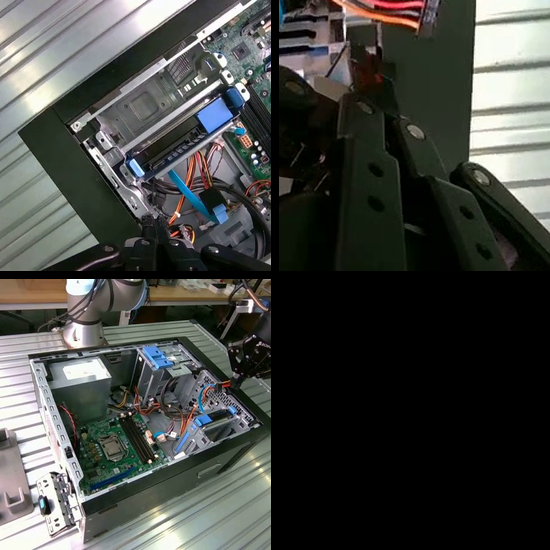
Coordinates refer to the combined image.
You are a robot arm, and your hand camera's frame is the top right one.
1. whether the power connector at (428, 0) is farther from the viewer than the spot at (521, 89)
No.
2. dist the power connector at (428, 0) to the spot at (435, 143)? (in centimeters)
6.9 cm.
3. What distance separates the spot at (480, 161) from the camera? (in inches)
17.1 in.
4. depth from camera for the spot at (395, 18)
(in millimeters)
163 mm.
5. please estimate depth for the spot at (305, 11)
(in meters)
0.285 m.
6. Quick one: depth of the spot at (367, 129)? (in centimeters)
11.6 cm.
